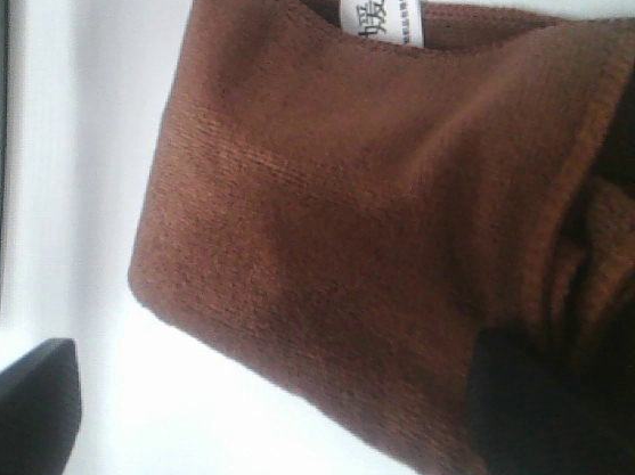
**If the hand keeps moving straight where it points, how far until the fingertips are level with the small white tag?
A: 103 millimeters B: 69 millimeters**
B

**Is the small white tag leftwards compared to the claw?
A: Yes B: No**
B

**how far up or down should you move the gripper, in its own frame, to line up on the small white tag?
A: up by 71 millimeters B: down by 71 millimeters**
A

